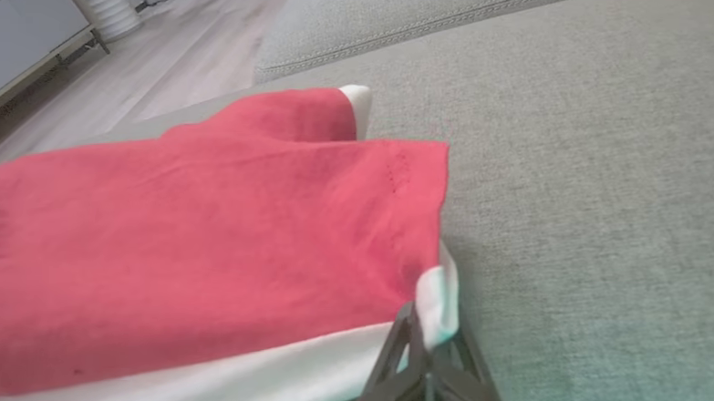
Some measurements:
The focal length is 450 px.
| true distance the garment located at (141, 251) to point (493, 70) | 178 mm |
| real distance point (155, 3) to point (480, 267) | 4276 mm |
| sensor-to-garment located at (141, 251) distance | 136 mm |
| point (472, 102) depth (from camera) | 209 mm |
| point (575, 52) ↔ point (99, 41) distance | 3215 mm |
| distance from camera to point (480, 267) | 132 mm |
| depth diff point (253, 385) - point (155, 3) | -3744 mm |
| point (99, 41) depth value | 2921 mm |
